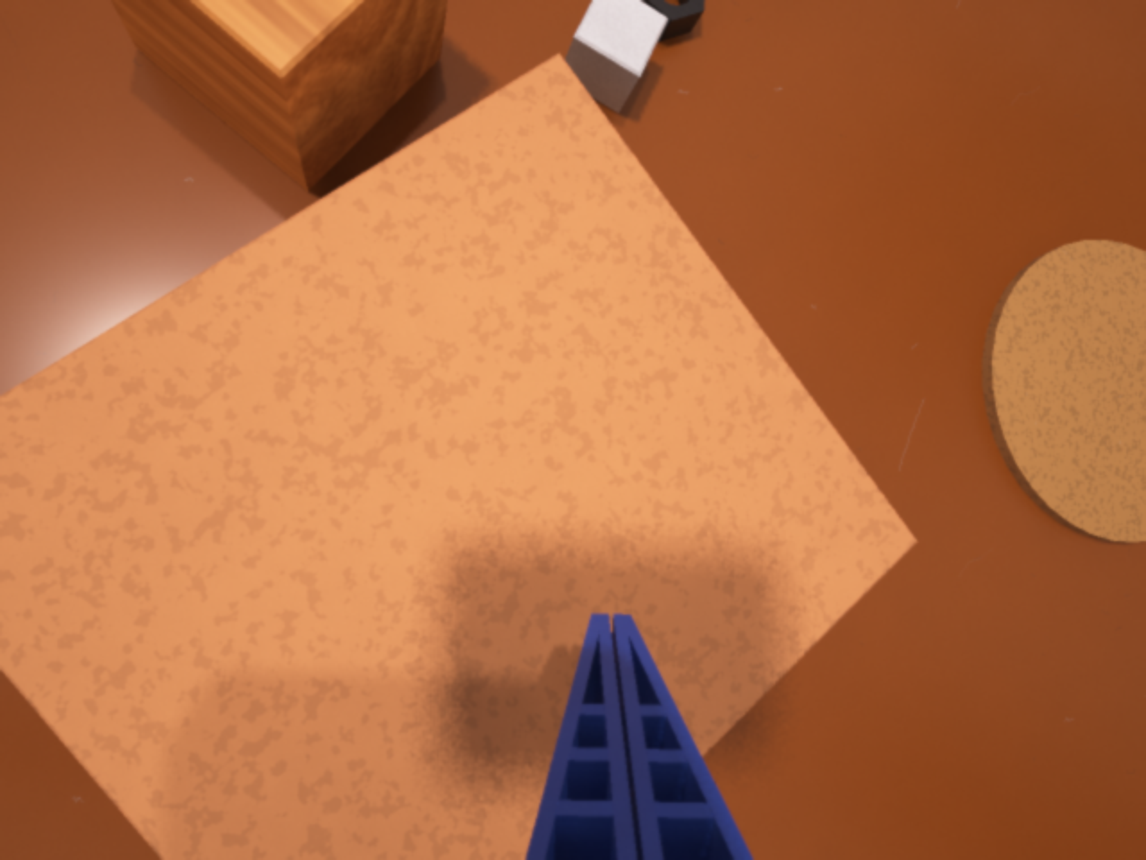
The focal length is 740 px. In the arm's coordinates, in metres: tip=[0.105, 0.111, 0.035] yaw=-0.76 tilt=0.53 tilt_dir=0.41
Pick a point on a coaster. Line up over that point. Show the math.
Coaster: at (1075, 386)
Where the gripper would land: (563, 622)
Gap right in the picture: about 0.171 m
Gap up in the picture: about 0.069 m
Picture right, in the arm's axes = (cos(yaw), sin(yaw)) = (cos(-0.76), sin(-0.76)) = (0.725, -0.689)
Picture up, in the arm's axes = (-sin(yaw), cos(yaw)) = (0.689, 0.725)
Move = gap right * picture right + gap up * picture up = 0.171 * (0.725, -0.689) + 0.069 * (0.689, 0.725) = (0.172, -0.068) m
Target = tip + move = (0.105, 0.111) + (0.172, -0.068) = (0.277, 0.043) m
Distance to move = sqrt(0.172^2 + (-0.068)^2) = 0.185 m
Lined up already (within 0.02 m)? 0.185 >= 0.02, so no
